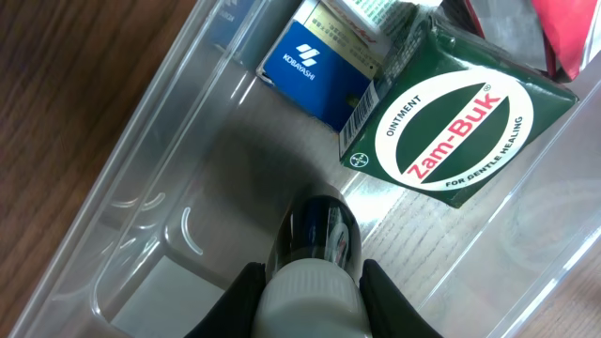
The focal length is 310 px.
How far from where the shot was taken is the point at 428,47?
0.324 ft

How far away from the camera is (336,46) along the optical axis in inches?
5.43

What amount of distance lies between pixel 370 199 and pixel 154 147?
0.134m

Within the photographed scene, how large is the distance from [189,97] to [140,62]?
3.2 centimetres

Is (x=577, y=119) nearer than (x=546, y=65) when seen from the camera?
No

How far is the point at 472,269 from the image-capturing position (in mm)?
210

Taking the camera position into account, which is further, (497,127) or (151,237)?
(151,237)

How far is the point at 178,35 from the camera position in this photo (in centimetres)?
16.6

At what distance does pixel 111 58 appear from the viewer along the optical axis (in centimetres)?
16.6

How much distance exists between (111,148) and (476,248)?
0.792 ft

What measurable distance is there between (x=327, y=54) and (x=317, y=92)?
0.056ft

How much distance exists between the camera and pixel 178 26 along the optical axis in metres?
0.165

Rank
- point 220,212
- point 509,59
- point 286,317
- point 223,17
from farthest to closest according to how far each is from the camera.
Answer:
1. point 220,212
2. point 223,17
3. point 509,59
4. point 286,317

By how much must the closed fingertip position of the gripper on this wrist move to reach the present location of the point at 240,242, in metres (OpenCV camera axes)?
(-0.038, 0.012, 0.097)

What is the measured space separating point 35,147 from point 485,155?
231 mm

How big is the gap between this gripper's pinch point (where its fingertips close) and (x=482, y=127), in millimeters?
86

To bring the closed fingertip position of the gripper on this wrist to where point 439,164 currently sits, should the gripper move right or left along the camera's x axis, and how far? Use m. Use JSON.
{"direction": "right", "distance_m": 0.057}

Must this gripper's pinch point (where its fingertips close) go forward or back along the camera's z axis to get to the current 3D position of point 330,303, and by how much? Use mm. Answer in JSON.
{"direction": "back", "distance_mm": 24}

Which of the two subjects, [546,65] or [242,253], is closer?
[546,65]

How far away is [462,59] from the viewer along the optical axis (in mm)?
99

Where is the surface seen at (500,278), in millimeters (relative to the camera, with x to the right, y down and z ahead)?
(140, 77, 213)

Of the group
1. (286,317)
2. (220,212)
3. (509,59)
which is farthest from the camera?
(220,212)

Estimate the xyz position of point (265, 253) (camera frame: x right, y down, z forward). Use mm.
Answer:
(-24, 54, 196)

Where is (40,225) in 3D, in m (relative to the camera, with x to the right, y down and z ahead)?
(-0.158, 0.034, 0.182)

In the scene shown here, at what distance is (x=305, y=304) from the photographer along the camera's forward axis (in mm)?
71

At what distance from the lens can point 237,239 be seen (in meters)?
0.192

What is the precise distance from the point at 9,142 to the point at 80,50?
0.220 ft
